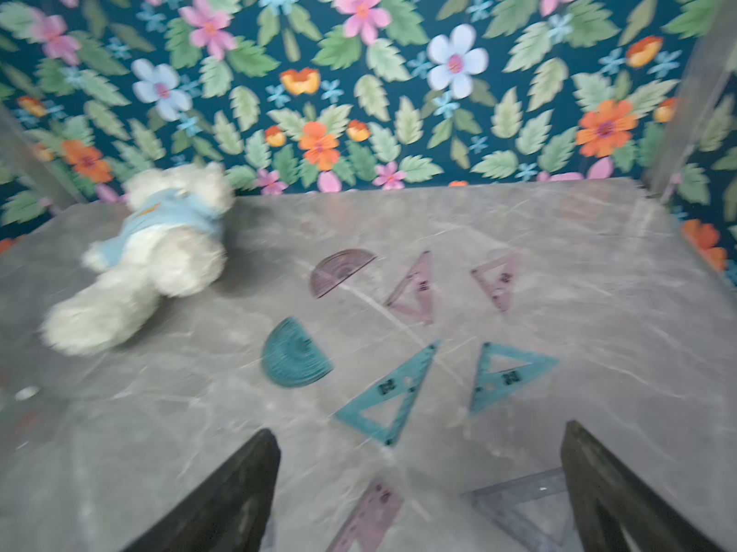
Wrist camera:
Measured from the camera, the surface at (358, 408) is 306 millimetres away.
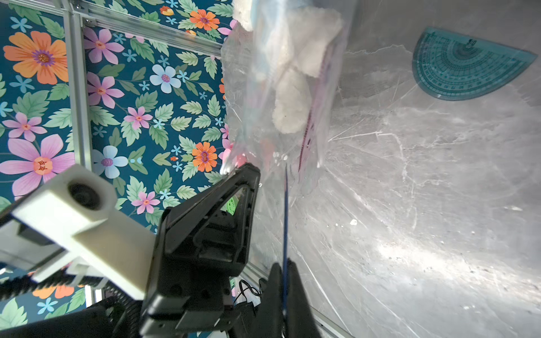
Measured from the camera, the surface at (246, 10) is 337 millimetres away.
